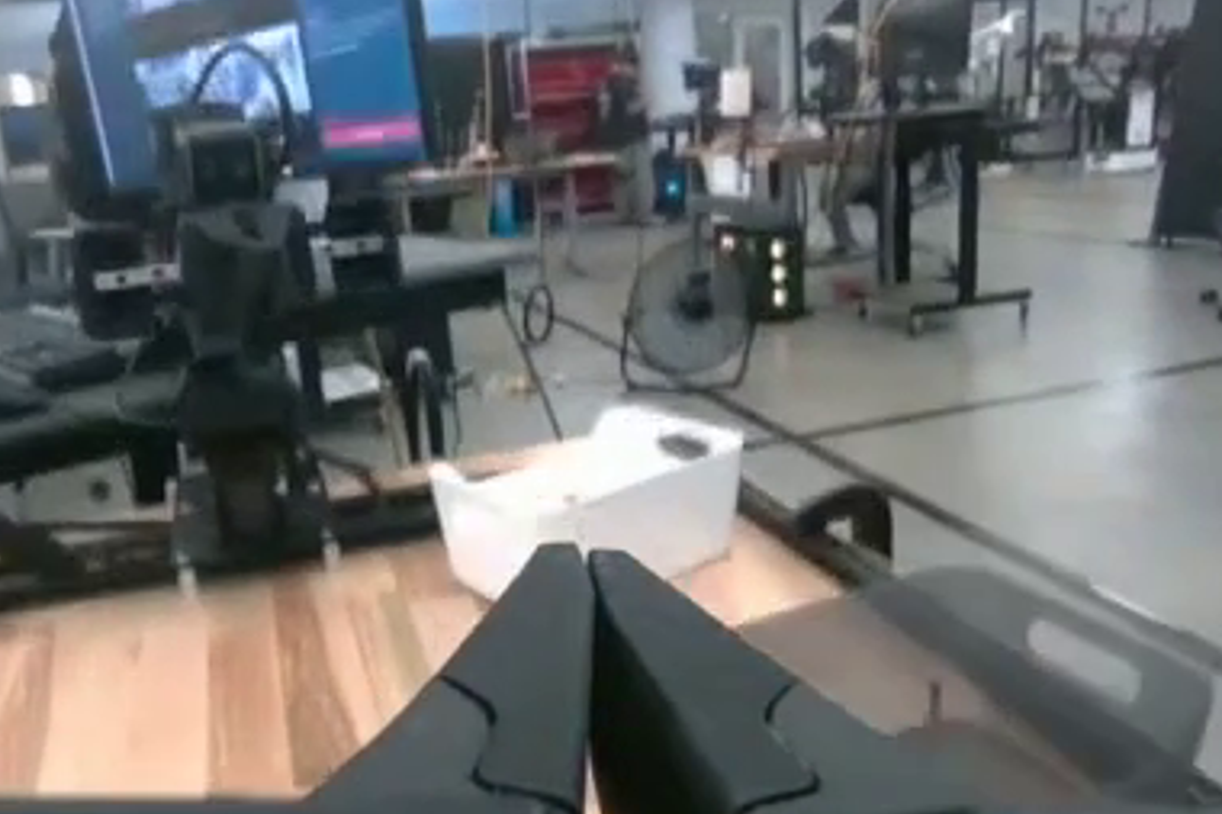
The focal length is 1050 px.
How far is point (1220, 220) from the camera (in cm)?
471.6
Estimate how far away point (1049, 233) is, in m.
5.81
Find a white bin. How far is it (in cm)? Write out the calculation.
Pixel: (619, 497)
Endpoints: (438, 515), (739, 481)
Apparent size = sqrt((739 - 438)**2 + (515 - 481)**2) = 303 px
True size ~ 20.8 cm
Distance = focal length * true size / apparent size = 1050 * 20.8 / 303 = 72.1 cm
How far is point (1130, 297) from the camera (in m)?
4.80
